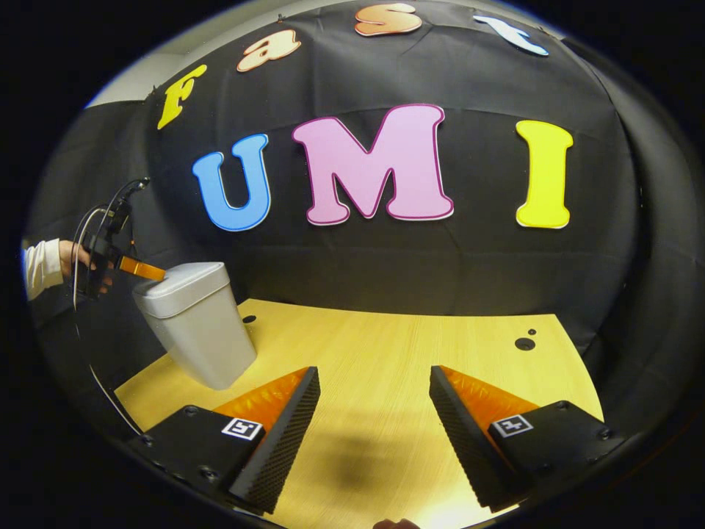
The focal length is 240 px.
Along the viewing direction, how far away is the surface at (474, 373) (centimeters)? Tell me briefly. Measured from the camera, the surface at (474, 373) is 41.1 cm away.
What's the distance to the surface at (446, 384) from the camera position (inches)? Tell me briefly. The surface at (446, 384) sits 4.3 in from the camera.
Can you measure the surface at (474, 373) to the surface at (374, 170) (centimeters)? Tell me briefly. The Euclidean distance from the surface at (474, 373) to the surface at (374, 170) measures 56.7 cm.
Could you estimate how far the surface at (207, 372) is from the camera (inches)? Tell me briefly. The z-distance from the camera to the surface at (207, 372) is 16.4 in.
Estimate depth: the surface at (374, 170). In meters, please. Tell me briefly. The camera is separated from the surface at (374, 170) by 0.501 m.
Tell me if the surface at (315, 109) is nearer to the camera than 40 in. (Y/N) Y
